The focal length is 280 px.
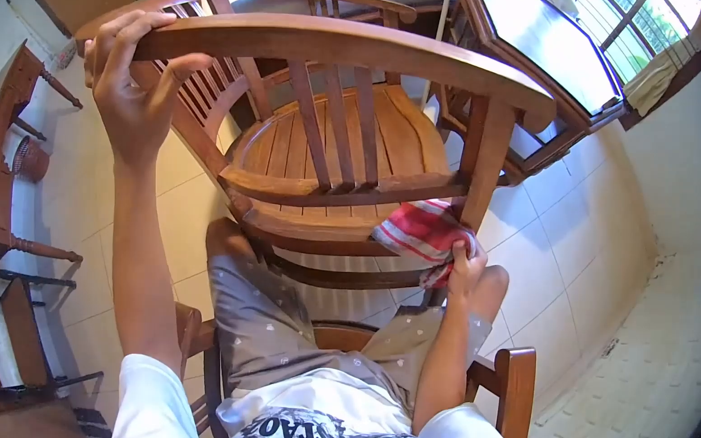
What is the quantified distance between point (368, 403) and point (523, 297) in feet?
2.91

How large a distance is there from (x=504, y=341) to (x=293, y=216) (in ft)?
3.17

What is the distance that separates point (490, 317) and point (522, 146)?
1.734 ft

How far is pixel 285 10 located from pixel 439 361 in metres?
0.81

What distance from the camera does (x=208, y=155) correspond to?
0.37 meters

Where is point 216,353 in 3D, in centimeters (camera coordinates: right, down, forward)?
(-24.4, 25.6, 43.0)

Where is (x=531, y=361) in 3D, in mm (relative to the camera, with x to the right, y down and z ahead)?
(290, 227, 327)

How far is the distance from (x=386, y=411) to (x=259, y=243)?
0.42m

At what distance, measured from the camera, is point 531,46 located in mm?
723

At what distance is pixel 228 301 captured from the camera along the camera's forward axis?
443 millimetres

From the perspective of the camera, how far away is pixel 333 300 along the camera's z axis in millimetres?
948

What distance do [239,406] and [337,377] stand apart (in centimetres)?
17.4

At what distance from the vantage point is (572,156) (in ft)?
3.34

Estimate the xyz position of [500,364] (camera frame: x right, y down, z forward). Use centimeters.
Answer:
(24.2, 23.2, 35.2)

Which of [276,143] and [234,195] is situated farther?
[276,143]

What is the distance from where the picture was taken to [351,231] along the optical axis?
0.43 metres

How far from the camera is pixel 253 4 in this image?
498 millimetres

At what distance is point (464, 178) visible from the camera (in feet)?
1.08

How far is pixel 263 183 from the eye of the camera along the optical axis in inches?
14.37
